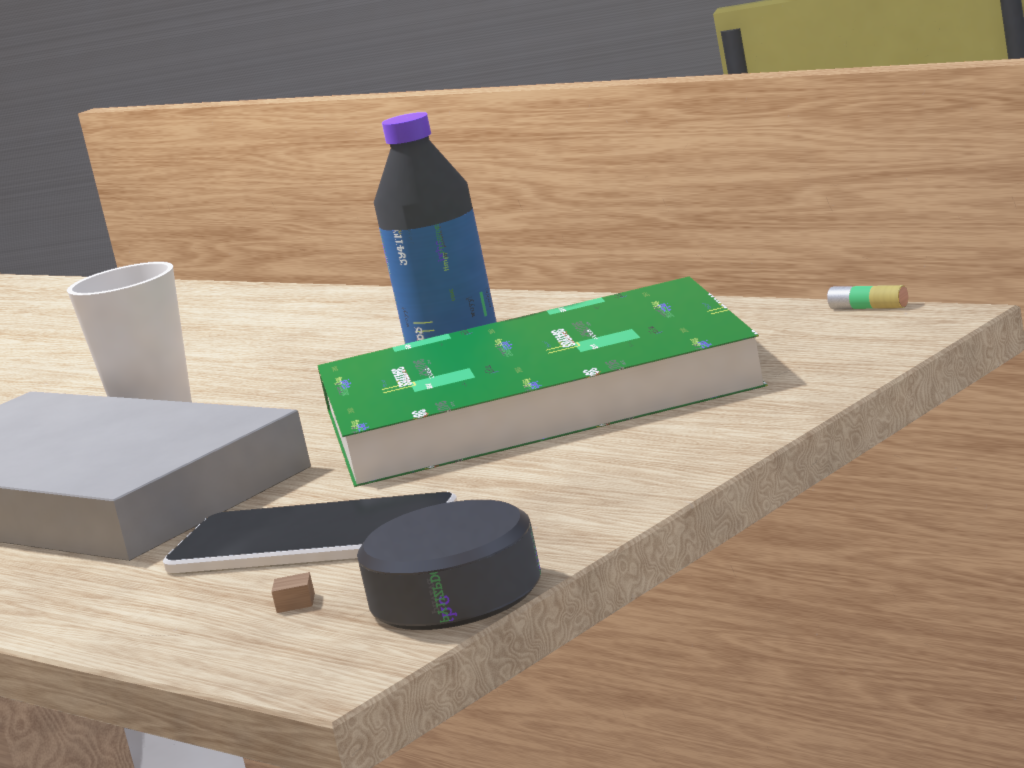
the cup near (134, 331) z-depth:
1.46 m.
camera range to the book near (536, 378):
1.33 m.
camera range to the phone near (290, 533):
1.23 m.
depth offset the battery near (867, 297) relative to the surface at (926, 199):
-0.23 m.
